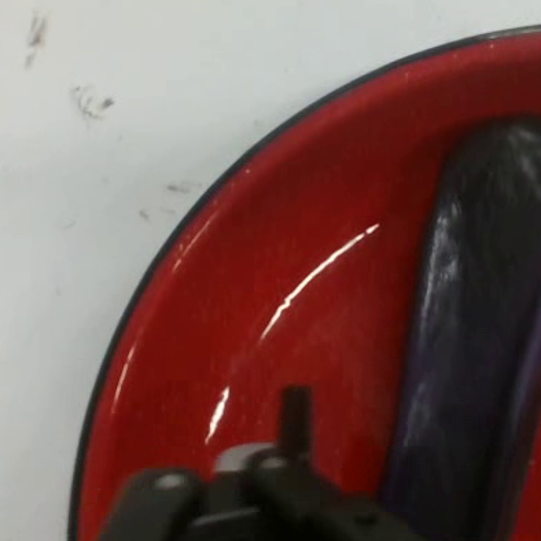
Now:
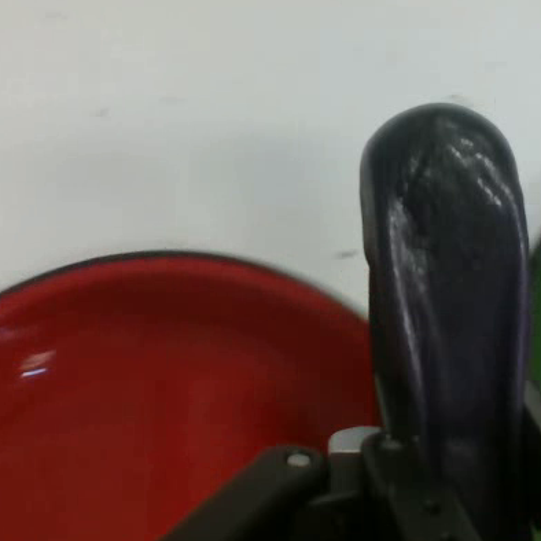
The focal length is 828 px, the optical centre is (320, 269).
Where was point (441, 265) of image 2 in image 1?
moved
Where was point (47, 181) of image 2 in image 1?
[266, 13]
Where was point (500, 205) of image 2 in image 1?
moved
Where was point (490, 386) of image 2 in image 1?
moved
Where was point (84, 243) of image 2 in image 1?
[333, 77]
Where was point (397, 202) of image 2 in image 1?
moved
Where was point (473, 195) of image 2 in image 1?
moved
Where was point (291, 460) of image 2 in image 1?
on the gripper
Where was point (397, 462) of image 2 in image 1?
on the gripper
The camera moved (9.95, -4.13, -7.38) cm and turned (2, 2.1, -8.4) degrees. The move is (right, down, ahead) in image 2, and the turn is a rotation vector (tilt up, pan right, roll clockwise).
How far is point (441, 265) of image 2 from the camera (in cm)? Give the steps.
Same point in image 1: it moved, so can't triangulate
Depth ~ 15.4 cm
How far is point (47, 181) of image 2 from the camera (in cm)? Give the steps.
Same point in image 1: (266, 13)
Lens distortion: small
Without the rotation = (266, 13) rotated by (-2, -2.1, 8.4) degrees = (272, 36)
Disparity in x = 272 - 47 = 225 px
Pixels from centre = 272 - 320 = -48 px
Depth = (focal length * move right - pixels from centre * move ahead) / disparity = (828 * 9.95 - (-48) * (-7.38)) / 225 = (8238.6 - 354.24) / 225 = 7884.36 / 225 = 35.0 cm
